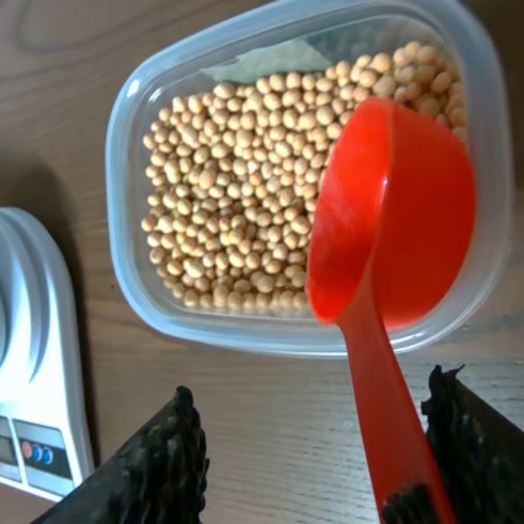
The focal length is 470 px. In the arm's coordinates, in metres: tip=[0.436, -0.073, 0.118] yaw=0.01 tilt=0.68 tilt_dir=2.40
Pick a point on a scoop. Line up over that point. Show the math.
Scoop: at (396, 203)
Where the gripper would land: (451, 344)
Offset right in the picture ≈ 0.009 m (as if seen from straight overhead; perspective puts the point's pixel left of the landing spot)
Offset up in the picture ≈ 0.050 m
Picture right, in the arm's axes = (cos(yaw), sin(yaw)) = (cos(0.01), sin(0.01)) = (1.000, 0.010)
Picture up, in the arm's axes = (-sin(yaw), cos(yaw)) = (-0.010, 1.000)
Move = offset right × picture right + offset up × picture up = 0.009 × (1.000, 0.010) + 0.050 × (-0.010, 1.000) = (0.008, 0.050) m
Goal = tip + move = (0.436, -0.073) + (0.008, 0.050) = (0.444, -0.023) m
Distance to move = √(0.008² + 0.050²) = 0.051 m
Lined up before the move (within 0.02 m)? 0.051 ≥ 0.02, so no
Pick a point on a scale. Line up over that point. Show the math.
Scale: at (24, 408)
Where the gripper would land: (451, 344)
Offset right in the picture ≈ -0.306 m
Offset up in the picture ≈ -0.072 m
Picture right, in the arm's axes = (cos(yaw), sin(yaw)) = (cos(0.01), sin(0.01)) = (1.000, 0.010)
Picture up, in the arm's axes = (-sin(yaw), cos(yaw)) = (-0.010, 1.000)
Move = offset right × picture right + offset up × picture up = -0.306 × (1.000, 0.010) + (-0.072) × (-0.010, 1.000) = (-0.305, -0.075) m
Goal = tip + move = (0.436, -0.073) + (-0.305, -0.075) = (0.131, -0.148) m
Distance to move = √((-0.305)² + (-0.075)²) = 0.314 m
Lined up before the move (within 0.02 m)? 0.314 ≥ 0.02, so no
